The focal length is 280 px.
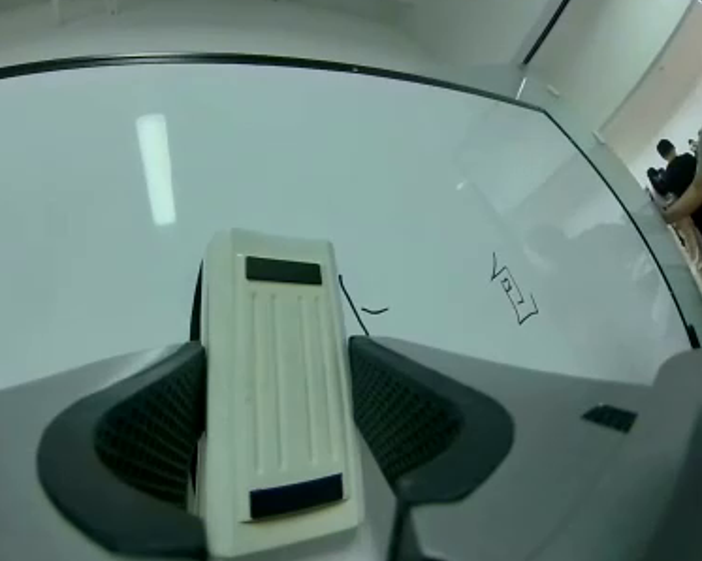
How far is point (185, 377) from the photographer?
75 millimetres

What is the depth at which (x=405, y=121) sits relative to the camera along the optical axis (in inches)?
10.30

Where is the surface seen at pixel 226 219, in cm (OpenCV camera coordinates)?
(-6.6, -3.2, 14.0)

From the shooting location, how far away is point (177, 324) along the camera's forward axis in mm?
112

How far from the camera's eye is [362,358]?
3.76 inches

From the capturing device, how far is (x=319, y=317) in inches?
4.00

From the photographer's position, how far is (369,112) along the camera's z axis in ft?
0.80

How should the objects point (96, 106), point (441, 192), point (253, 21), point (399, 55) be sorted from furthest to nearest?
1. point (399, 55)
2. point (253, 21)
3. point (441, 192)
4. point (96, 106)

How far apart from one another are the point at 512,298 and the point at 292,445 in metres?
0.19

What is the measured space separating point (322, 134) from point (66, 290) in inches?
7.85

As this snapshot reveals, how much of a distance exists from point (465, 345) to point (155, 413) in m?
0.16

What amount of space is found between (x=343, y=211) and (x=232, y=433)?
0.14 meters

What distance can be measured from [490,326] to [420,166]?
13.6 cm

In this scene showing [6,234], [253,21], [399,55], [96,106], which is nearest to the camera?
[6,234]

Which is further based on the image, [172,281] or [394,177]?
[394,177]

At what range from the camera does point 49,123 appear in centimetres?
10.0

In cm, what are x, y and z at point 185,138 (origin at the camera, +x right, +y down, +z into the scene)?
(-10.6, -9.1, 14.6)

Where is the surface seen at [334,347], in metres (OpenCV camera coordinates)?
(-0.005, 0.023, 0.102)

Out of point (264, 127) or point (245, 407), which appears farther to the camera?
point (264, 127)

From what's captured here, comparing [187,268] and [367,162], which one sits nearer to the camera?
[187,268]

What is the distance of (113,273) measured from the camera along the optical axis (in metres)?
0.10

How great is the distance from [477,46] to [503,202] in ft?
6.37

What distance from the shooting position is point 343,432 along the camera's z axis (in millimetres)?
96
